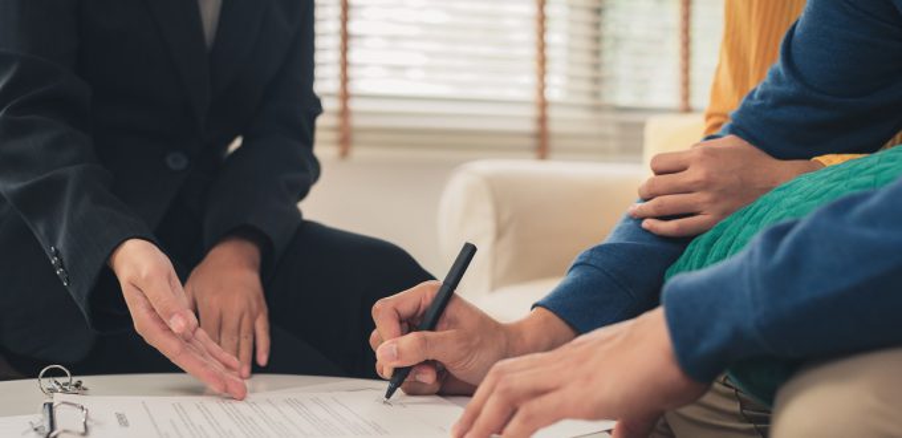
Could you estimate how far the black ballpoint pen at <437, 308> is from the camera in cm? Format: JSON
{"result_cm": 123.2}

Please report the distance between the lens and pixel <771, 312>. In cm, please. Format: JSON
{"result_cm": 93.7}

In three-dimensional space, how far apart are the black ballpoint pen at <437, 308> and pixel <771, 312> in cm? Format: JSON
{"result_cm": 35.4}

Guess how far pixel <455, 332> is from the lens. In cm, please. Format: JSON
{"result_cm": 123.3}

What's the depth to pixel <799, 260> in cm? Format: JSON
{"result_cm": 93.2}

what's the real distance pixel <799, 260> to pixel <636, 373>
In cm, please. Format: JSON
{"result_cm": 12.0}

Give me the range from the camera to pixel <636, 373>. In cm, please. Format: JSON
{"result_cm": 97.6}

